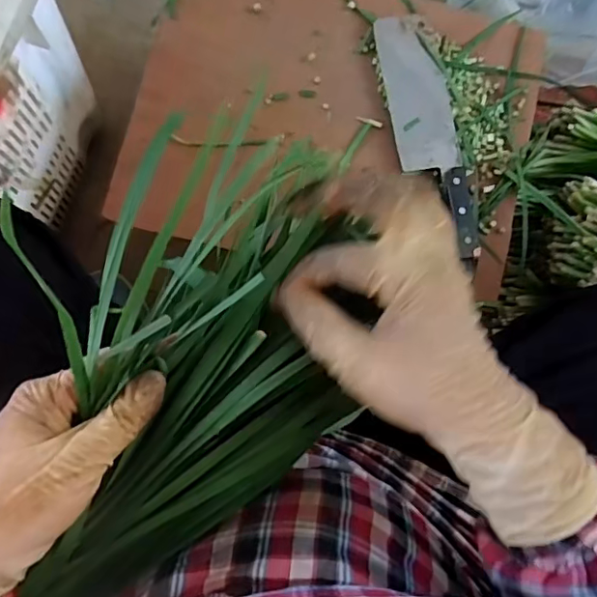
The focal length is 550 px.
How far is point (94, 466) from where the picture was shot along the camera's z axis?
252 millimetres

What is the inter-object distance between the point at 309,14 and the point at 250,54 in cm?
8.2

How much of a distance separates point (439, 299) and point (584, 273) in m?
0.44

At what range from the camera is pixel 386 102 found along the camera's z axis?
1.963 feet

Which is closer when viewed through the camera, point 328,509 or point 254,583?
point 254,583

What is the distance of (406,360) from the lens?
242 millimetres

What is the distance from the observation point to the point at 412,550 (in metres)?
0.33

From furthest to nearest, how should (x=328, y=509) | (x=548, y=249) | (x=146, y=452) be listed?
1. (x=548, y=249)
2. (x=328, y=509)
3. (x=146, y=452)

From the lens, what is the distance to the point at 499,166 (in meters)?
0.61

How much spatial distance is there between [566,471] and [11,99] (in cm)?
55.8

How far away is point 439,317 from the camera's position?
242 millimetres

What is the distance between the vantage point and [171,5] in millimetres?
602

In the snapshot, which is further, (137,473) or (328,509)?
(328,509)

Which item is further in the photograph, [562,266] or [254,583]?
[562,266]

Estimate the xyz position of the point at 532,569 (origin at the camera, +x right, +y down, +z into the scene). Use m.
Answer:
(0.111, 0.128, 0.258)

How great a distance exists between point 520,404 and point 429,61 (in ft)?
1.52

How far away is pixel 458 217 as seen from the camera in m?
0.58

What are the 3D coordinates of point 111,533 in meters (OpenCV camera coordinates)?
(-0.098, 0.123, 0.285)

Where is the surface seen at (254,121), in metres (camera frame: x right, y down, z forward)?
(-0.048, -0.192, 0.593)

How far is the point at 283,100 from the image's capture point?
0.60 metres

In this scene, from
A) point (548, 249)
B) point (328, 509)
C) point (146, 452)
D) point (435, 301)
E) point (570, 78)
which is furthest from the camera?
point (570, 78)

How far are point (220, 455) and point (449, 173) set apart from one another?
0.42m

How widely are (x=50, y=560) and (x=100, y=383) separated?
0.315ft
